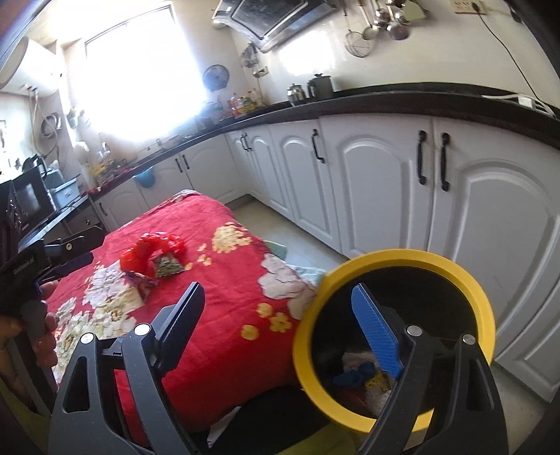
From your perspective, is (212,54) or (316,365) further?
(212,54)

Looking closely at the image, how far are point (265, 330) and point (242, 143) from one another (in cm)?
134.5

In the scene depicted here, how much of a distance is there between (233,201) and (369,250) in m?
1.375

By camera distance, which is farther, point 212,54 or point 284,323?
point 212,54

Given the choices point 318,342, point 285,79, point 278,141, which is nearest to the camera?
point 318,342

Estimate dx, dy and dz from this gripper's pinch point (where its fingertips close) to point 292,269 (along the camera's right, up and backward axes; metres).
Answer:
(0.019, -0.018, -0.162)

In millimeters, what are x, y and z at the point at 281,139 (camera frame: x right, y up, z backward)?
(13, 408, -914)

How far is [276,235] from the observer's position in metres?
1.337

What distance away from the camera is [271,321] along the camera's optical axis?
22.0 cm

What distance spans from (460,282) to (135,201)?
1889 mm

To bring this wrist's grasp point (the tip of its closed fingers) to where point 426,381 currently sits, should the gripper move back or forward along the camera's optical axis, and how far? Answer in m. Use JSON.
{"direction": "back", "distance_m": 0.087}

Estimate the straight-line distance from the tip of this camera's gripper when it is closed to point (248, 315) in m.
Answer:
0.117

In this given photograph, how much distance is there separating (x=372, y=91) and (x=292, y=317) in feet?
3.802

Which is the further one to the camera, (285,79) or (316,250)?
(285,79)

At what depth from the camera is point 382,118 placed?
16.65 inches

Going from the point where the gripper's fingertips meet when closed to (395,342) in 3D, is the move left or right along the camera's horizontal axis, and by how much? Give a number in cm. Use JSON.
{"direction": "right", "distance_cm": 4.4}

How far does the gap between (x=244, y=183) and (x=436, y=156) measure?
1617mm

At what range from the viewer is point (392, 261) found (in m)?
0.301

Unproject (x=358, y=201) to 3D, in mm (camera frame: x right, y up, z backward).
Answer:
(263, 93, -663)

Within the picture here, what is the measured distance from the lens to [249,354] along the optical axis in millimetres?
199

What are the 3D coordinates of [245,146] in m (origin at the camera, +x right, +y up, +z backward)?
(-0.219, 0.555, -1.350)

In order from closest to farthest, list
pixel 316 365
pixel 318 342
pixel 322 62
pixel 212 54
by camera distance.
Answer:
pixel 316 365
pixel 318 342
pixel 322 62
pixel 212 54

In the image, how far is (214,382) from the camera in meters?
0.178

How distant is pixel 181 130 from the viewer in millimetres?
1868

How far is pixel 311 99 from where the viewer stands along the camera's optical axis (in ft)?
3.635

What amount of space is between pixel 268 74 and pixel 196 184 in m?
1.187

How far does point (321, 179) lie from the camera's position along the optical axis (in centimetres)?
80.5
